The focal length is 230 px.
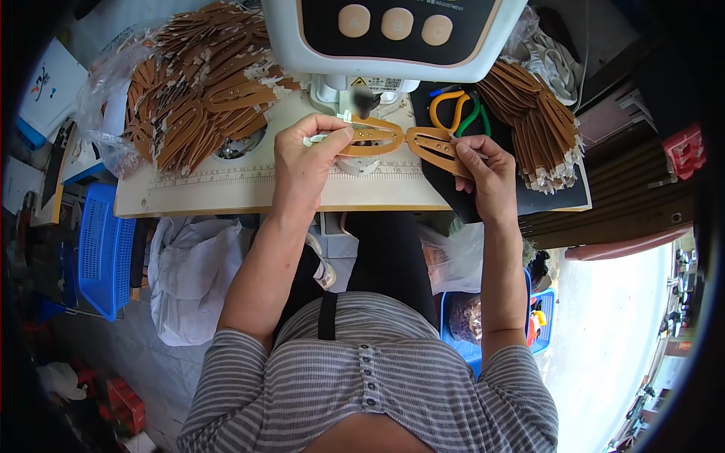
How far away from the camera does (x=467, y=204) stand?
286mm

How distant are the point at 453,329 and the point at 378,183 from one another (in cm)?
88.6

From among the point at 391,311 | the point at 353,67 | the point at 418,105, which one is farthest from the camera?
the point at 391,311

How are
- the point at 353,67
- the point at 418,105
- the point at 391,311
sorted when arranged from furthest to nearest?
the point at 391,311, the point at 418,105, the point at 353,67

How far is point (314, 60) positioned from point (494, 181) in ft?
0.746

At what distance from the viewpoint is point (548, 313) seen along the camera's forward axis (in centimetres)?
109.4

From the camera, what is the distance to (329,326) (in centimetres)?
31.7

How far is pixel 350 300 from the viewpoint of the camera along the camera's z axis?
40.1 centimetres

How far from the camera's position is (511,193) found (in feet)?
0.746

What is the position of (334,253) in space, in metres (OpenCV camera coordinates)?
(-0.101, 0.139, 1.008)

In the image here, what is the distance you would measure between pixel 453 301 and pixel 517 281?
75.8 cm

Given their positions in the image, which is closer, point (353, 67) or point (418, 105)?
point (353, 67)

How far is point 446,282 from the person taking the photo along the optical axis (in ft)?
2.615

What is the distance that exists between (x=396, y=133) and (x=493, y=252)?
0.655 ft

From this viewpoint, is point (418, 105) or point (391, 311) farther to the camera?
point (391, 311)

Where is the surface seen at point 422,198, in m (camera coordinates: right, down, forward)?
(0.084, -0.031, 0.296)

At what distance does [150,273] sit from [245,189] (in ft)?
1.653

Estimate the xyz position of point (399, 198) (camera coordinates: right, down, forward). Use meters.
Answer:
(0.054, -0.030, 0.294)

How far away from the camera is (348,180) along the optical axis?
0.947 ft

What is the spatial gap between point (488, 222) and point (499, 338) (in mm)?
185

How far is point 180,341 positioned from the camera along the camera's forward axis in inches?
15.59

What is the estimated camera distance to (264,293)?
24.4cm
